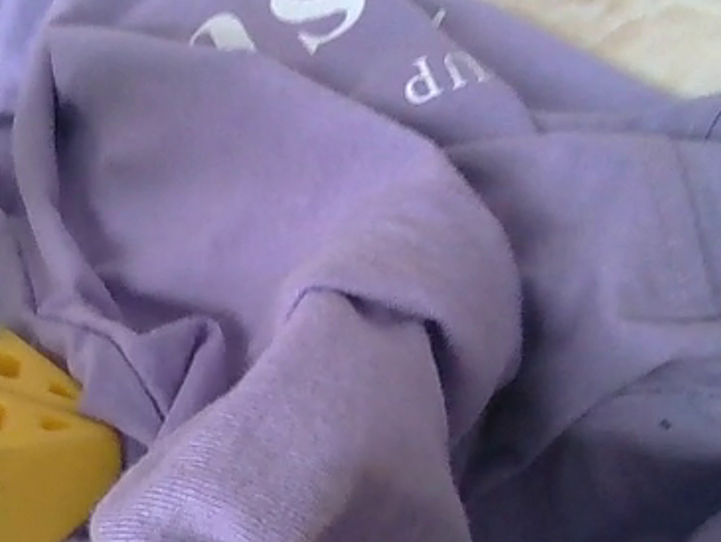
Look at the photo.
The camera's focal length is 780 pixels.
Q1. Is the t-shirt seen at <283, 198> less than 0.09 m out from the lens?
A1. no

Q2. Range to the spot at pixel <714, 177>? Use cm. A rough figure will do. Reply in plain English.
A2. The camera is separated from the spot at pixel <714, 177> by 15 cm.

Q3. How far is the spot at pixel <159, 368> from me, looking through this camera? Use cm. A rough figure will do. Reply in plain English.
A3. In camera coordinates, the spot at pixel <159, 368> has a depth of 15 cm.

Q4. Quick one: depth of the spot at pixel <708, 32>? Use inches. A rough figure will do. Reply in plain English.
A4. The depth of the spot at pixel <708, 32> is 8 in.

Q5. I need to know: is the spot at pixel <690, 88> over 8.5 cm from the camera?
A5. yes

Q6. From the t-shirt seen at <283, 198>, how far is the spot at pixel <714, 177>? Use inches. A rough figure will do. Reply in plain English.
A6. distance from the t-shirt seen at <283, 198> to the spot at pixel <714, 177> is roughly 3 in

